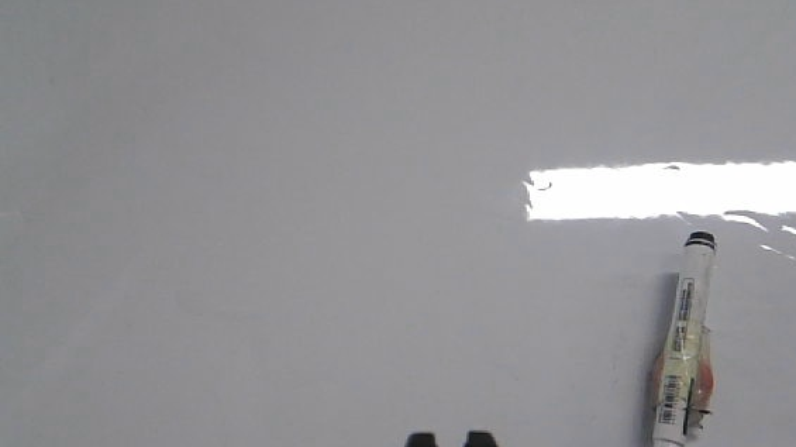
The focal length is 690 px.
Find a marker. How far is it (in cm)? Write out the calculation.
Pixel: (683, 377)
Edge pixels: (655, 365), (709, 366)
Size in pixels = √((709 - 655)² + (366 - 365)²) = 54 px
Physical size ≈ 2.6 cm
Depth = focal length × physical size / size in pixels = 690 × 2.6 / 54 = 33.2 cm
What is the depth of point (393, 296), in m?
0.37
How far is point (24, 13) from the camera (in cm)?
44.0
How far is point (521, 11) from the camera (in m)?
0.45
